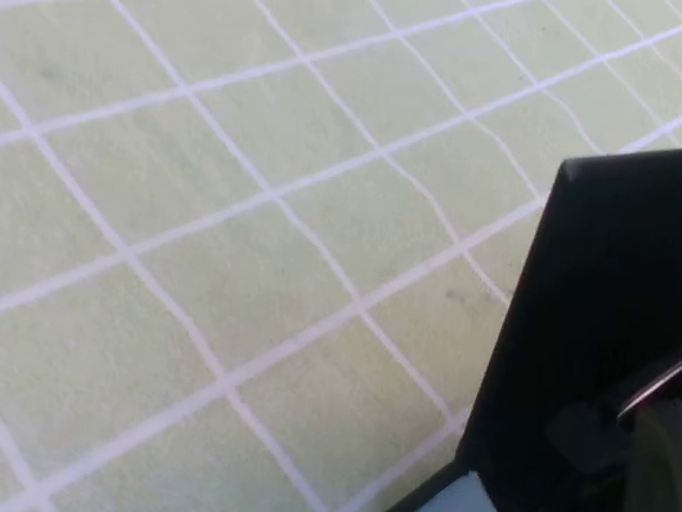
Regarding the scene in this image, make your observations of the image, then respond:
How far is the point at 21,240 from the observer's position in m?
0.201

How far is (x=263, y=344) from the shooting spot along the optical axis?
0.698 ft

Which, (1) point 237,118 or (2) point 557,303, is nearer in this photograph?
(2) point 557,303

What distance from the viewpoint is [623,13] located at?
400 millimetres

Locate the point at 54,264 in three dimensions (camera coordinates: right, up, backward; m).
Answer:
(-0.065, -0.002, -0.201)

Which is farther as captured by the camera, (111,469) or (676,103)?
(676,103)

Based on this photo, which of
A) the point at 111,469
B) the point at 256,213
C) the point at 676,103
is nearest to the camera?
the point at 111,469

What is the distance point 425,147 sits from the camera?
0.283 m

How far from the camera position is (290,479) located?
196mm

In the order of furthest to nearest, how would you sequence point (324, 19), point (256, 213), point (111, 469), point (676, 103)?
1. point (676, 103)
2. point (324, 19)
3. point (256, 213)
4. point (111, 469)

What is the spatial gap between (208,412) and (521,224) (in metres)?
0.132

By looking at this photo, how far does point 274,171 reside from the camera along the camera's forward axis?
0.810ft

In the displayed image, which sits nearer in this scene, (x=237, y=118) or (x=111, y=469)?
(x=111, y=469)

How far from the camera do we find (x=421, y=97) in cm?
29.7

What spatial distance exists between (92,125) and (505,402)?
13.1 centimetres

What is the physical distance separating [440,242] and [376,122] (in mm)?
46

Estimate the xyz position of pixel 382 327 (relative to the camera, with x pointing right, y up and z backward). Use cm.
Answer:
(1.1, -1.9, -23.3)

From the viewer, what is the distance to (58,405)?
184 millimetres

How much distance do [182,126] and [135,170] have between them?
2.2 cm

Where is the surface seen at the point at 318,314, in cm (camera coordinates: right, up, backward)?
(-0.6, -1.5, -22.5)

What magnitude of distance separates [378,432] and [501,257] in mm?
82

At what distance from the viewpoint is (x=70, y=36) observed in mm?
245

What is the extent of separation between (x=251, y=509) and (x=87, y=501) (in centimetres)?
3.4
